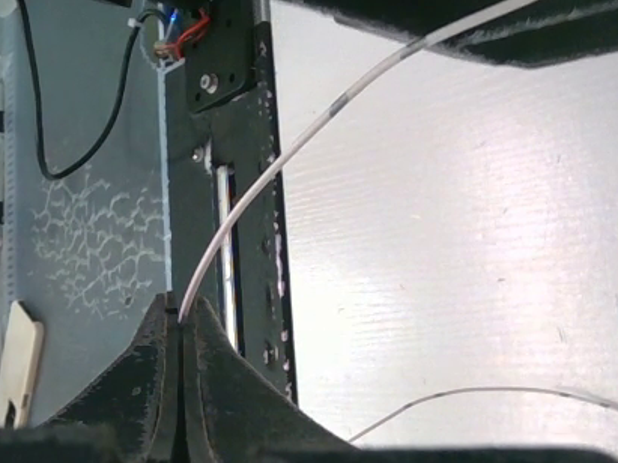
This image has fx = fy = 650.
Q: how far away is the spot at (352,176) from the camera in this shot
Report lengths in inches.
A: 14.7
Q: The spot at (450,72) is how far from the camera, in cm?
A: 33.4
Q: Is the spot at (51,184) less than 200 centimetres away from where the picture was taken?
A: yes
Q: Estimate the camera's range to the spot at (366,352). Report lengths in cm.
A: 36.0
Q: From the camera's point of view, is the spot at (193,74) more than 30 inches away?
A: no
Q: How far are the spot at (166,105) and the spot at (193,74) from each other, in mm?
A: 44
